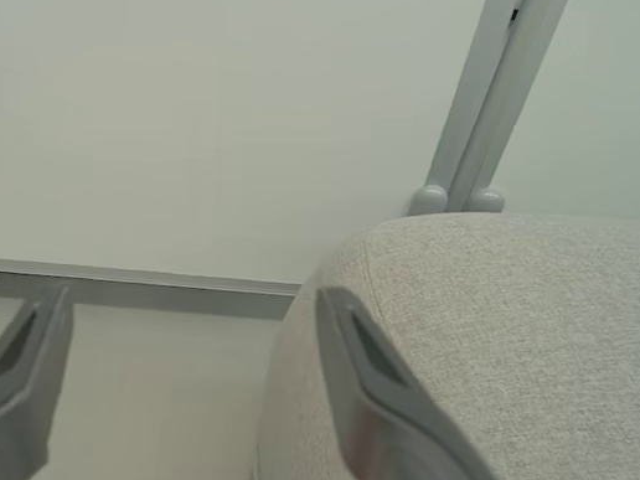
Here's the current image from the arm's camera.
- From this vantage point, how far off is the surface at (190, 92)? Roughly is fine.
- 63 cm
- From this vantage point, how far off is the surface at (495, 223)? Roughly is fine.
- 45 cm
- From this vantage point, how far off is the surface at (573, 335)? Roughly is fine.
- 34 cm
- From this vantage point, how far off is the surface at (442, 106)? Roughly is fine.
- 69 cm
